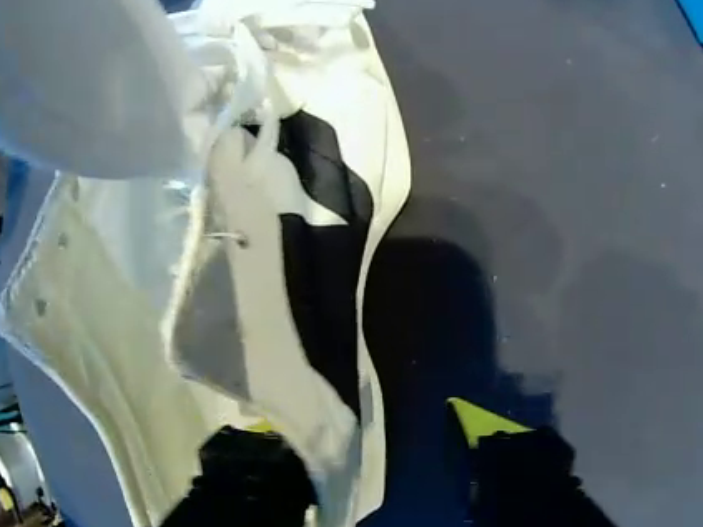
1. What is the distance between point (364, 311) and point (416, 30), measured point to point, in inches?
approx. 5.9 inches
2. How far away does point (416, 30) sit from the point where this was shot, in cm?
approx. 15.7 centimeters
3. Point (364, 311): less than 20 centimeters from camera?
yes
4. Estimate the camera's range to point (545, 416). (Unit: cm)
approx. 13.9 centimeters
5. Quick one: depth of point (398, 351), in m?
approx. 0.154 meters
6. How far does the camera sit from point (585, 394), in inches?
approx. 5.3 inches
